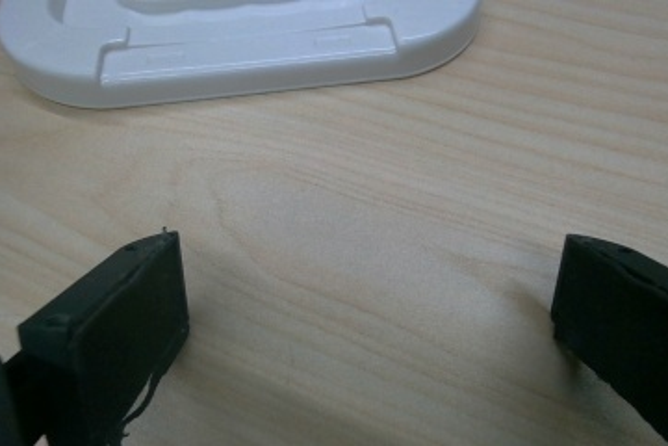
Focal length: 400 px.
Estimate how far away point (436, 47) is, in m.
0.13
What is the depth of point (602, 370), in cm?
7.4
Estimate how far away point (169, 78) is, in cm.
12.4
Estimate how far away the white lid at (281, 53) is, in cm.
12.9
